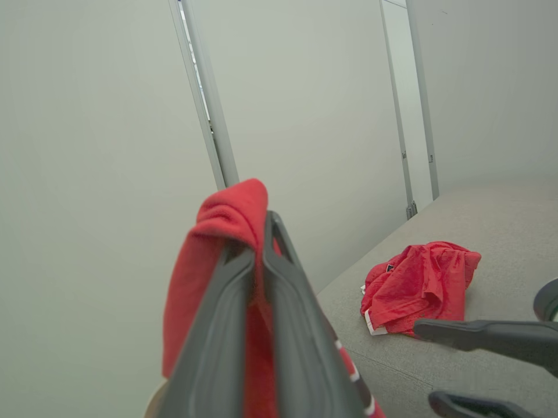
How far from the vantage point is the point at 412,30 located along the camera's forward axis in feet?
3.99

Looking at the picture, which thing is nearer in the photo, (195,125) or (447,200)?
(195,125)

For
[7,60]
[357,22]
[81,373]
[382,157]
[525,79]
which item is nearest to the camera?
[7,60]

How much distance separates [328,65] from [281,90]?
0.28 meters

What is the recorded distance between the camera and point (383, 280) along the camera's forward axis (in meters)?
0.52

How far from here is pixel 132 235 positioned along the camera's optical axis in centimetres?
60.3

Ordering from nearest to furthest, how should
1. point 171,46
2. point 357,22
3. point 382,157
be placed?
point 171,46 < point 357,22 < point 382,157

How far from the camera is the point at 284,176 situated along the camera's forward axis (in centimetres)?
91.6

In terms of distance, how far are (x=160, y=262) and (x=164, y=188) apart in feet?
0.56

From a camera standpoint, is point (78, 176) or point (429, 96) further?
point (429, 96)

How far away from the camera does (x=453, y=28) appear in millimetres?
1080

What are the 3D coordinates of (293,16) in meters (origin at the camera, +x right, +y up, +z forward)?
(0.048, 0.635, 0.905)

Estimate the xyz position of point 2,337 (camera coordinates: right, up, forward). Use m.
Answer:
(-0.479, -0.224, 0.452)

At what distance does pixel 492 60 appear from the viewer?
1.03 metres

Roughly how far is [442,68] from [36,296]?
59.74 inches

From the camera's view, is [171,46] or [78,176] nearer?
[78,176]

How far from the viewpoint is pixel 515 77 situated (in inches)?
39.23

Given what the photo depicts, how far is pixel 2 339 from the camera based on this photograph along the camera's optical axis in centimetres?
45.2

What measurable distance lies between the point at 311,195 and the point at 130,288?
0.64 meters

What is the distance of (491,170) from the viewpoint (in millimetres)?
1185

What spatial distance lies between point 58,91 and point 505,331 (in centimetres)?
69.5

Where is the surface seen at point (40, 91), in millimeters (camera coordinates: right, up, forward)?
(-437, 216, 478)

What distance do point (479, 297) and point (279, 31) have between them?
87.0cm
